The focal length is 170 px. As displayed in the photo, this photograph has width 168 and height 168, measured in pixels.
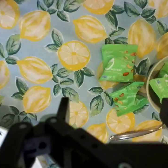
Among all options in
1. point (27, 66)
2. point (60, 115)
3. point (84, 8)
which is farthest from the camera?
point (27, 66)

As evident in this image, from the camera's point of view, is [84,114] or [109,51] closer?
[109,51]

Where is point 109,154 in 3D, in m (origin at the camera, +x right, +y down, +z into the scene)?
(0.011, 0.032, 0.076)

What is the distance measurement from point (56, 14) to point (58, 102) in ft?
0.728

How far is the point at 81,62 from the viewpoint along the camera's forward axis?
0.434 meters

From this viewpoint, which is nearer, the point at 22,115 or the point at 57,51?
the point at 57,51

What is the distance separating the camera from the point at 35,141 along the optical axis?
110 mm

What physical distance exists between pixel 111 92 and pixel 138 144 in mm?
352

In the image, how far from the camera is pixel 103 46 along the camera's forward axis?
0.414 metres

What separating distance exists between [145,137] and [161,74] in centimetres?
17.8

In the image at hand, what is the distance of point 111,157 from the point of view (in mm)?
75

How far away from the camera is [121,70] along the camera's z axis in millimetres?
414

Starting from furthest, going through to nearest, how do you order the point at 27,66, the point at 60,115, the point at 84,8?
the point at 27,66 → the point at 84,8 → the point at 60,115

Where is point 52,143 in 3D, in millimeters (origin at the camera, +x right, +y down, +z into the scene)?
(-21, 40, 115)

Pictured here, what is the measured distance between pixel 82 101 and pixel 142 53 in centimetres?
19.6

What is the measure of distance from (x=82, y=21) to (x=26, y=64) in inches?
7.03

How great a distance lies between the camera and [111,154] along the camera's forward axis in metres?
0.077

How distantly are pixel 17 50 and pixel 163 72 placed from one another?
36.3 cm

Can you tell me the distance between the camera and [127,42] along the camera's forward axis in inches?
16.52

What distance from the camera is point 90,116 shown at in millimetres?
460

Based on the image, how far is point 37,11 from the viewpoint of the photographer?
416 millimetres

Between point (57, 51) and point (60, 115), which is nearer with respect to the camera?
point (60, 115)

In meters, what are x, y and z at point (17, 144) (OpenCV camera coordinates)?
(-0.036, 0.033, 0.092)
